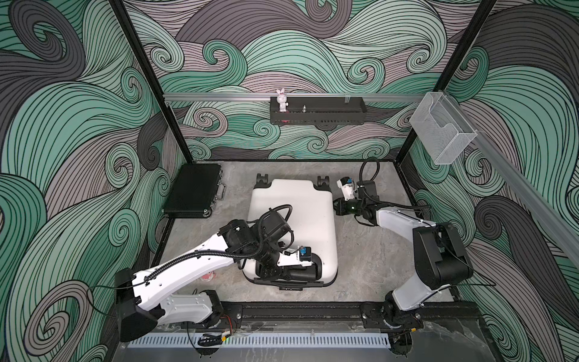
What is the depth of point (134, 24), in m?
0.773
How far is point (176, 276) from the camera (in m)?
0.419
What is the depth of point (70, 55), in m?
0.576
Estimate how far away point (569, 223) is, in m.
0.524
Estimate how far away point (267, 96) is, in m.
0.972
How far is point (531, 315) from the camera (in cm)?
60.8
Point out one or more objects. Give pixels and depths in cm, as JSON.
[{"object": "white slotted cable duct", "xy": [184, 339], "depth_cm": 70.9}, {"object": "white pink bunny figurine", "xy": [281, 97], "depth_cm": 90.2}, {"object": "black base rail", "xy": [236, 315], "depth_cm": 74.6}]
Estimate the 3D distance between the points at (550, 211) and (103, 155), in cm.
124.5
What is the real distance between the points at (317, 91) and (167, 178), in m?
0.811
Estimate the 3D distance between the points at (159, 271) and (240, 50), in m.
0.797
